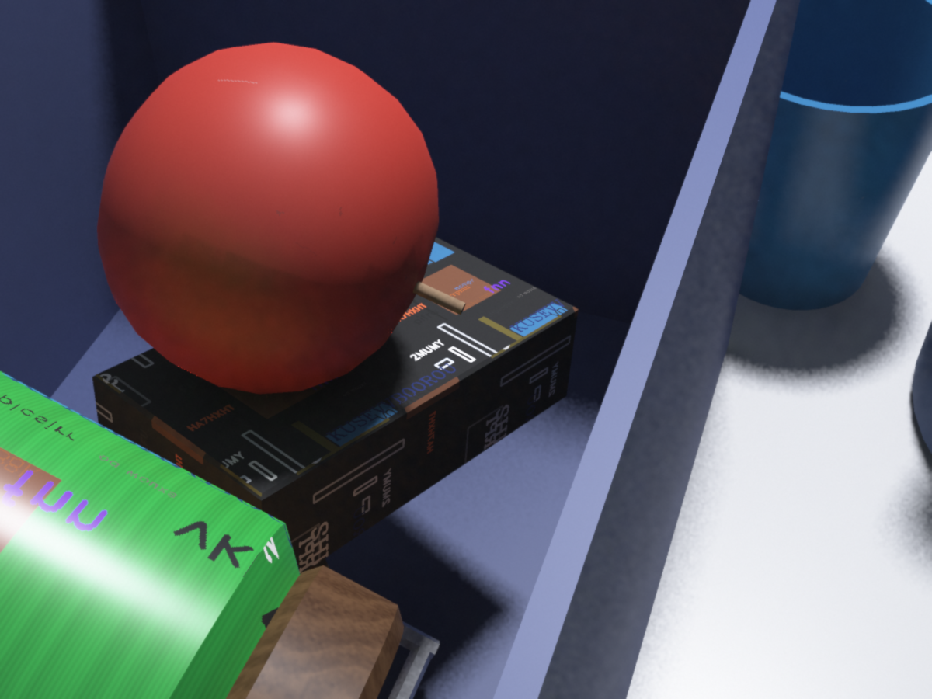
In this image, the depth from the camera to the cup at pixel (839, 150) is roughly thirty-five centimetres.
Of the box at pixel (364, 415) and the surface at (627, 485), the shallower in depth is the surface at (627, 485).
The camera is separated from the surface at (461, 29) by thirty-five centimetres.
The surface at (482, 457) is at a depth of thirty-seven centimetres.
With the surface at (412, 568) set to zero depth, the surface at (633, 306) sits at six centimetres.
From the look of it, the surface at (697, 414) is thirty-one centimetres from the camera.
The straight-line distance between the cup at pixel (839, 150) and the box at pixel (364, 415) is eighteen centimetres.
